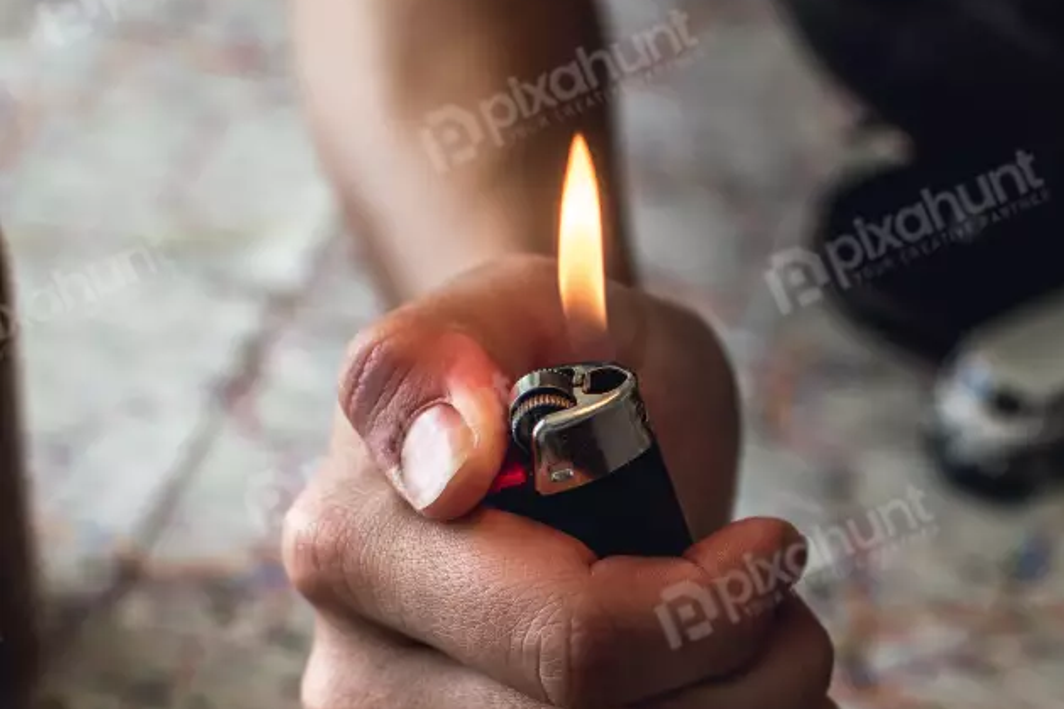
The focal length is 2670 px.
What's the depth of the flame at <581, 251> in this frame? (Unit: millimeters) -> 436 mm, roughly.
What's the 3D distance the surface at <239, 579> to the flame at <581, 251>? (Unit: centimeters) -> They're about 19.6 cm apart.
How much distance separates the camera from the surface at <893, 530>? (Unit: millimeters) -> 635 mm from the camera.
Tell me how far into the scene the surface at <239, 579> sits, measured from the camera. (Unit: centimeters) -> Maybe 60.5 cm.
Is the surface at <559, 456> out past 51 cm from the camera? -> No.
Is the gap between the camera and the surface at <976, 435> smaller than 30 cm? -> No.
